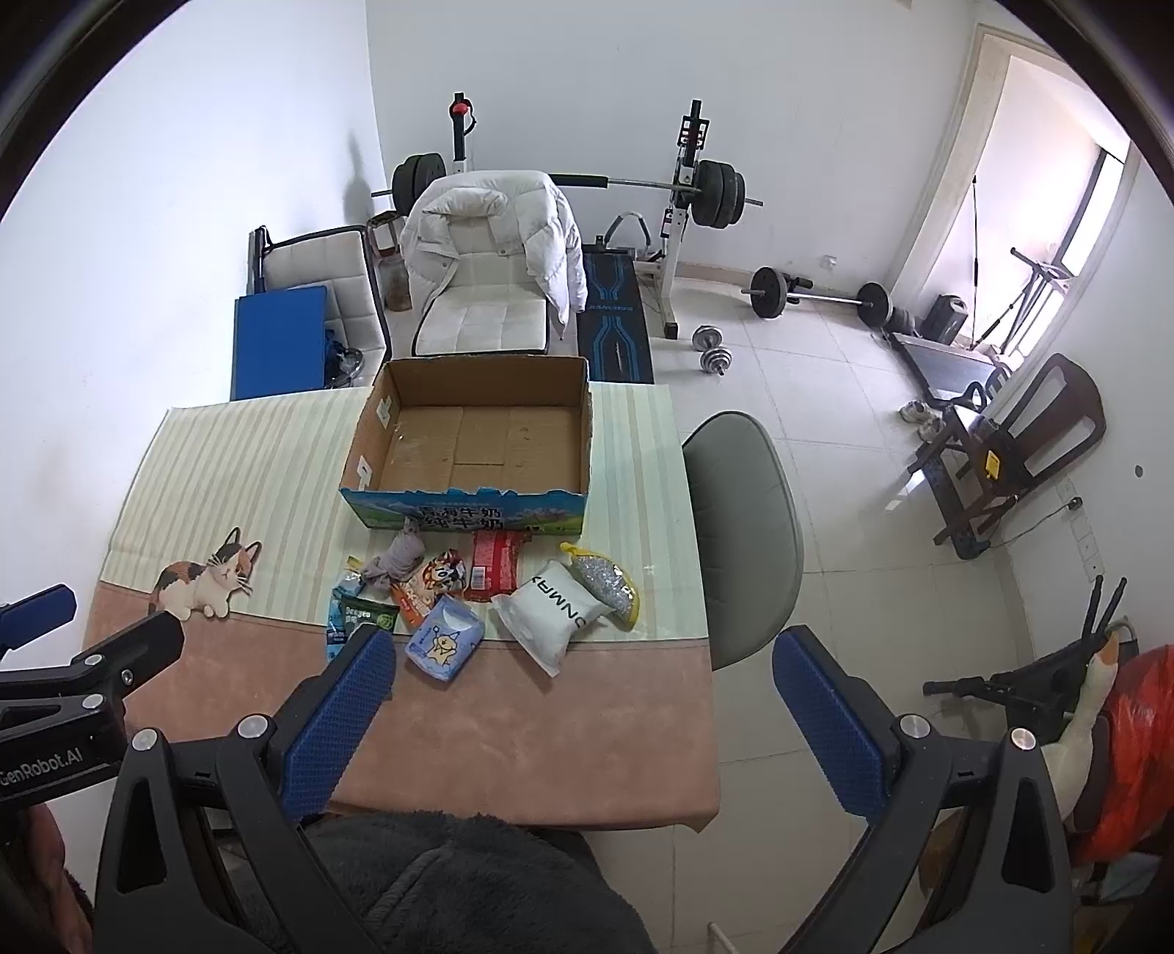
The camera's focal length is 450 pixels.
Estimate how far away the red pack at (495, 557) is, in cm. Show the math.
Actual span ≈ 9.6 cm
Opposite edges: (488, 599), (500, 530)
Span in pixels = √((500 - 488)² + (599 - 530)²) = 70 px
Depth = focal length × actual span / span in pixels = 450 × 9.6 / 70 = 61.7 cm
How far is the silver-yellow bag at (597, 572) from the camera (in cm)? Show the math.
Actual span ≈ 12.9 cm
Opposite edges: (571, 544), (638, 616)
Span in pixels = √((638 - 571)² + (616 - 544)²) = 98 px
Depth = focal length × actual span / span in pixels = 450 × 12.9 / 98 = 59.2 cm
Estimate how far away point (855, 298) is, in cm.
226.2
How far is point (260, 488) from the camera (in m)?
0.661
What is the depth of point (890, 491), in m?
1.593
